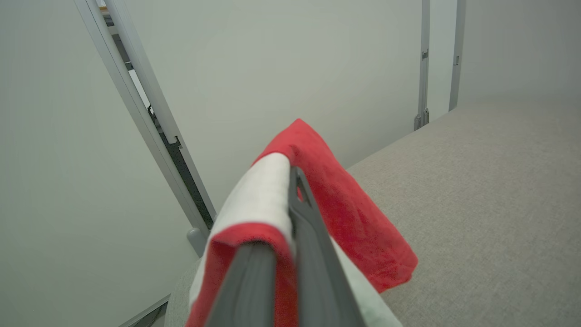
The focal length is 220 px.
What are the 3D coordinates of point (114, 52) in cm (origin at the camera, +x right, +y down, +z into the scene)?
(-33.9, -21.4, 41.9)

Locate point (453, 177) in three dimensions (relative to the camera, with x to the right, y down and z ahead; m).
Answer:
(0.280, 0.027, 0.366)

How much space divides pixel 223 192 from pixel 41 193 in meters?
0.380

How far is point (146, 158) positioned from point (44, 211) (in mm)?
219

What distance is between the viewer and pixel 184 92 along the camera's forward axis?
0.503 meters

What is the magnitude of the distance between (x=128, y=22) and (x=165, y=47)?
0.074 m

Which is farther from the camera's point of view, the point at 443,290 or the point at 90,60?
the point at 90,60

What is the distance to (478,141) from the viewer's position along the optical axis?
436 mm

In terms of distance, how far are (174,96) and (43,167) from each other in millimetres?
285

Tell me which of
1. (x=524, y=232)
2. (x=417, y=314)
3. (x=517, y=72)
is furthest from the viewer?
(x=517, y=72)

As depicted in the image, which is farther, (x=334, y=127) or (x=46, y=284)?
(x=334, y=127)

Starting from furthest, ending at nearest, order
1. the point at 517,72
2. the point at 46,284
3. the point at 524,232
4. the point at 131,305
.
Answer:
the point at 517,72, the point at 131,305, the point at 46,284, the point at 524,232

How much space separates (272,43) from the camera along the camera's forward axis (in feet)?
1.876

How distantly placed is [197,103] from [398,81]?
31.07 inches

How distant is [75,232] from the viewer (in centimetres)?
46.7

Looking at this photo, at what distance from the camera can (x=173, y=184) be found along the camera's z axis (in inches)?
22.05

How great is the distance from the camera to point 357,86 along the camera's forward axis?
788 millimetres

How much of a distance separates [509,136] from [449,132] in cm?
10.8

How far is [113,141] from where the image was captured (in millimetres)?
460

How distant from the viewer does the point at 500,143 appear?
16.12 inches

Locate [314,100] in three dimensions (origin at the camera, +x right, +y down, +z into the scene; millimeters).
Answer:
(83, -195, 704)

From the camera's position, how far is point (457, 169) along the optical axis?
0.380m

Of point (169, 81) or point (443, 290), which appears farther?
point (169, 81)
